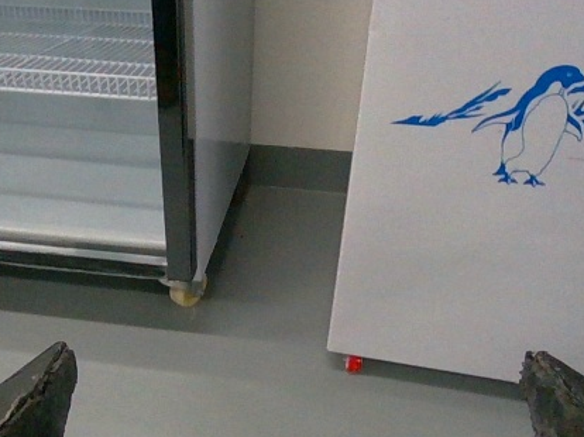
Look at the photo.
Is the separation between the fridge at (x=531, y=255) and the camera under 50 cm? No.
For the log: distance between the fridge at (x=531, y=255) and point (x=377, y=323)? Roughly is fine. 19 cm.
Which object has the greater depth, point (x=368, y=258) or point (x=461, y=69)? Point (x=368, y=258).
